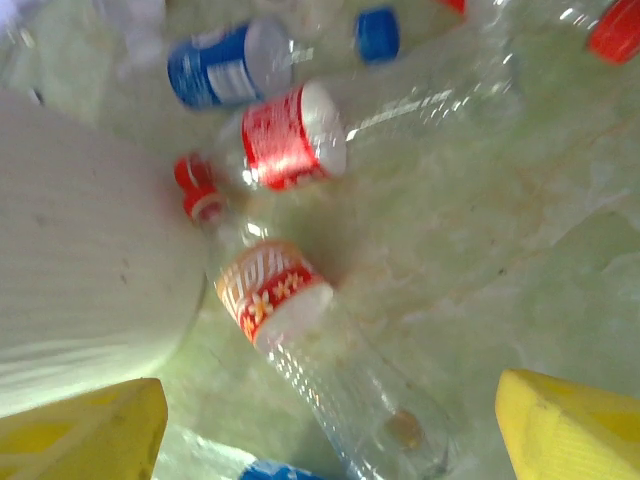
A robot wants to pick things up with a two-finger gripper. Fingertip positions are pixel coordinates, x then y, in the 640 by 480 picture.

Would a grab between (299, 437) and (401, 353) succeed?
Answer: No

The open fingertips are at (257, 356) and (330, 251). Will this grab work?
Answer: Yes

